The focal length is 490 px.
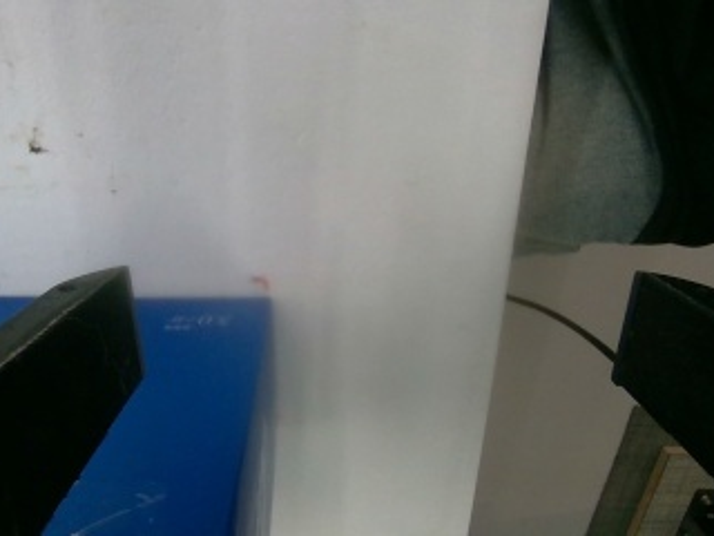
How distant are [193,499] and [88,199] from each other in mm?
175

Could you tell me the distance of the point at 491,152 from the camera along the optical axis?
0.856 ft

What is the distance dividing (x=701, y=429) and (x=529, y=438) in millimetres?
1161

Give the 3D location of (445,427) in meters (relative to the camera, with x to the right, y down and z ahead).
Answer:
(0.059, 0.108, 0.330)

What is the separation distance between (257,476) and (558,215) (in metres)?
0.295

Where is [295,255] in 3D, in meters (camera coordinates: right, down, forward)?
(-0.035, -0.007, 0.274)

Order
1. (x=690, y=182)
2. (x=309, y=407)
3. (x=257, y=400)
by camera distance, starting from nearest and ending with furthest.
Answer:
(x=257, y=400) < (x=309, y=407) < (x=690, y=182)

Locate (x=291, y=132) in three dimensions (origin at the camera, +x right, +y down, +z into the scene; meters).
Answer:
(-0.034, -0.069, 0.248)

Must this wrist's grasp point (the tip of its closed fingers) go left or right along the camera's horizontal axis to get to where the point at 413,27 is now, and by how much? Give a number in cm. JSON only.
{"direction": "right", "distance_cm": 2.4}

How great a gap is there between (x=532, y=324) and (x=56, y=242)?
91.9 centimetres

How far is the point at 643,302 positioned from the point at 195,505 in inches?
5.37

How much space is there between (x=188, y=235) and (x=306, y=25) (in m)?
0.125

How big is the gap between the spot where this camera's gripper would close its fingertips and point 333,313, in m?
0.178

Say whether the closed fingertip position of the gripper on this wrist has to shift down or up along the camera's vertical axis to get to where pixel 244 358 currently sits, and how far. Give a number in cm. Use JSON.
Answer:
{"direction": "down", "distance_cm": 3.5}

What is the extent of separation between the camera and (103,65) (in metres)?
0.227

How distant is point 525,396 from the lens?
1076 millimetres

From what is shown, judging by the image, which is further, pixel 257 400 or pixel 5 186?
pixel 5 186

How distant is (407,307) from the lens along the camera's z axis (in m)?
0.292

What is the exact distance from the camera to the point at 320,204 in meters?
0.264

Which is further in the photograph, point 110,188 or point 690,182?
point 690,182

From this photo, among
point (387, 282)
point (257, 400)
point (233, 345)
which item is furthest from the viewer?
point (387, 282)

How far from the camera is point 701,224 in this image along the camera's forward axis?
0.381 metres

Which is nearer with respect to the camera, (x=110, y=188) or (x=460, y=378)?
(x=110, y=188)

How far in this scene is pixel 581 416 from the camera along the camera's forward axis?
111.9 centimetres

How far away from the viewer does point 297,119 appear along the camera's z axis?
0.246m

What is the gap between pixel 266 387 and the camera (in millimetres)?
241

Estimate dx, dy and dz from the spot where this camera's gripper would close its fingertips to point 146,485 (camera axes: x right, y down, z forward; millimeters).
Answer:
(-72, 64, 41)
